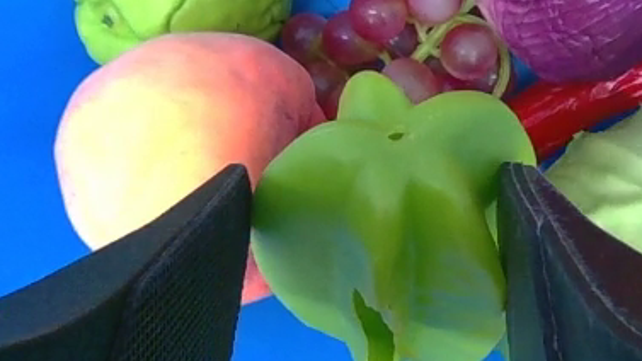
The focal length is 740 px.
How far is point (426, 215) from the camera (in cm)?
13.1
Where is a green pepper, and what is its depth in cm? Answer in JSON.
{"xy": [399, 257], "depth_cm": 13.1}
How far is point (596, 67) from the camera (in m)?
0.202
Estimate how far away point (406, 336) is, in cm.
13.7
